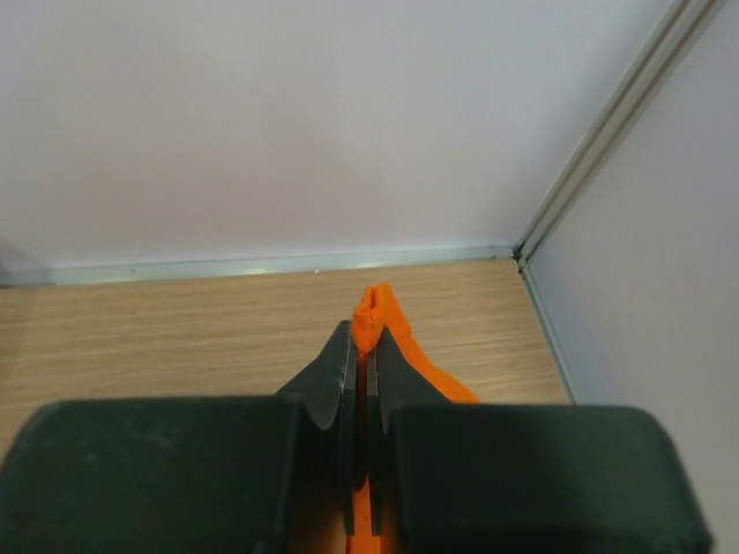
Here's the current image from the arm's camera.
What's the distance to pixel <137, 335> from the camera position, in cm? about 60.7 cm
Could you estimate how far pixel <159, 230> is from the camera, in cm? about 62.3 cm
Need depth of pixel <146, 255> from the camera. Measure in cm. about 66.4 cm
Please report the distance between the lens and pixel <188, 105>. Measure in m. about 0.472 m
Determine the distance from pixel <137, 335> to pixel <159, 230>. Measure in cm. about 14.6 cm
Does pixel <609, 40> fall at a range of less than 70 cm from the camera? yes
